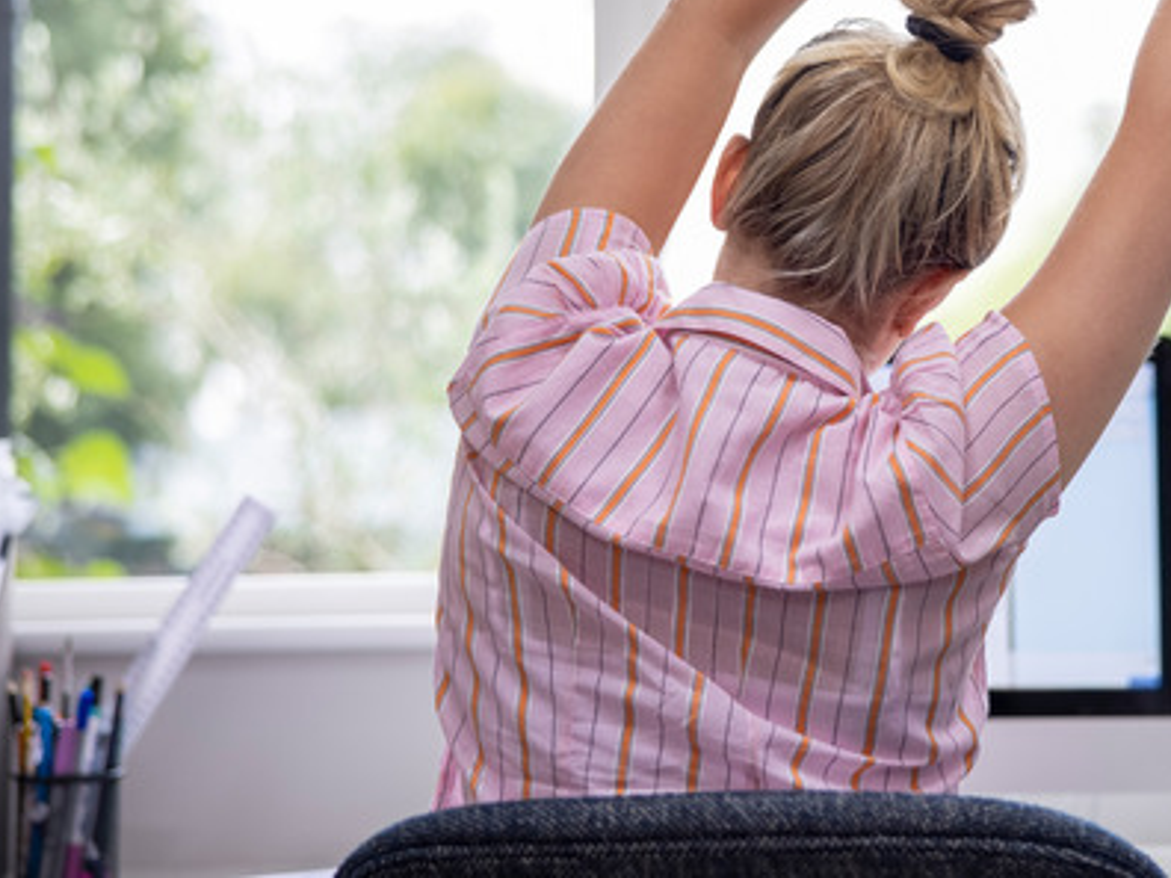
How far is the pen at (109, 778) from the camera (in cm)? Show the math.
Edge pixels: (110, 688), (100, 877)
Real size across the line of sight ≈ 16.9 cm
Size in the image = √((110 - 100)² + (877 - 688)²) = 189 px
Focal length ≈ 2260 px
Distance from the camera = focal length · real size / size in the image = 2260 · 16.9 / 189 = 202.1 cm
